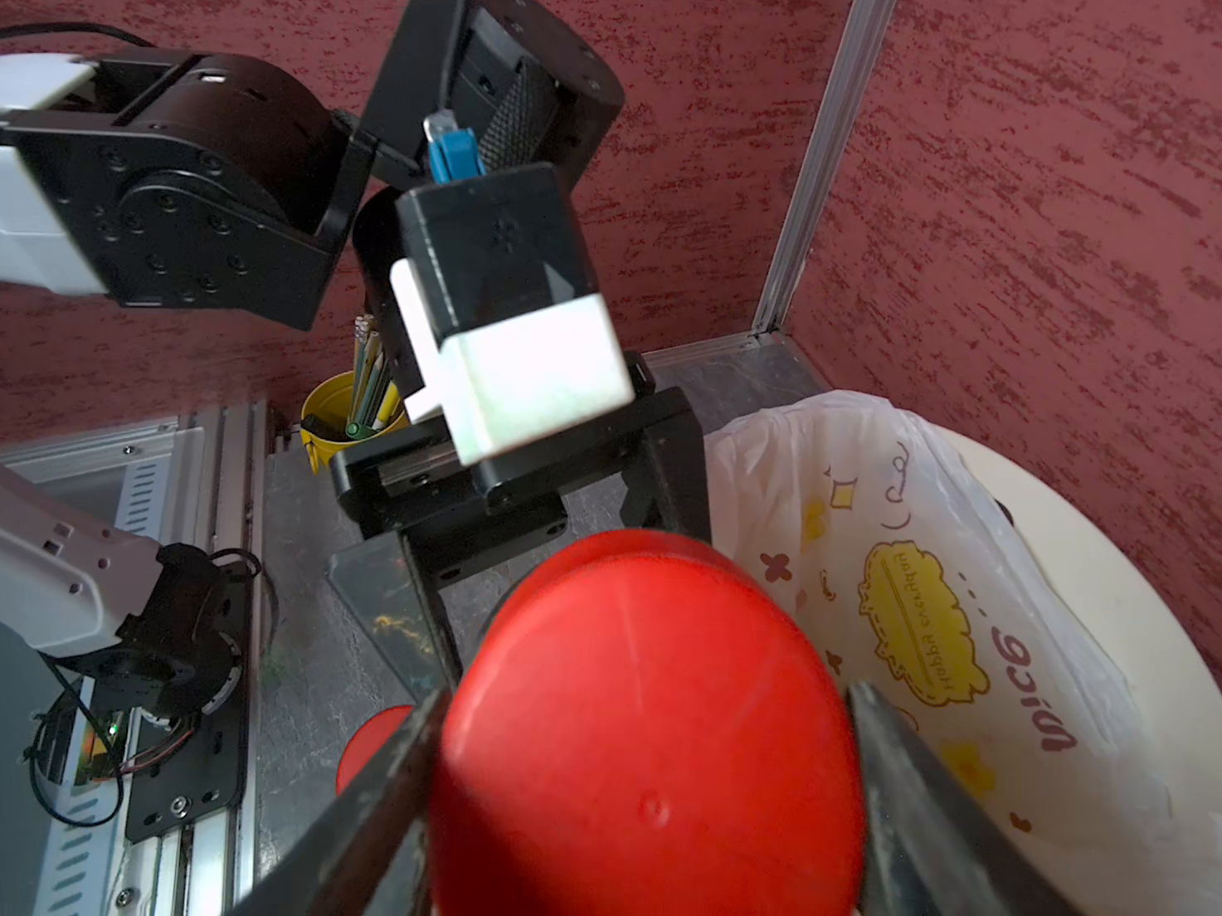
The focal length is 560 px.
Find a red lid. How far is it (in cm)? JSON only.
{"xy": [647, 776], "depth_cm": 7.6}
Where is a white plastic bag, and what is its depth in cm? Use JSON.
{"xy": [852, 513], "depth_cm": 36.6}
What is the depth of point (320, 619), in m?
0.523
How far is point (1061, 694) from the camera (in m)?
0.305
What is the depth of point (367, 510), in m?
0.167
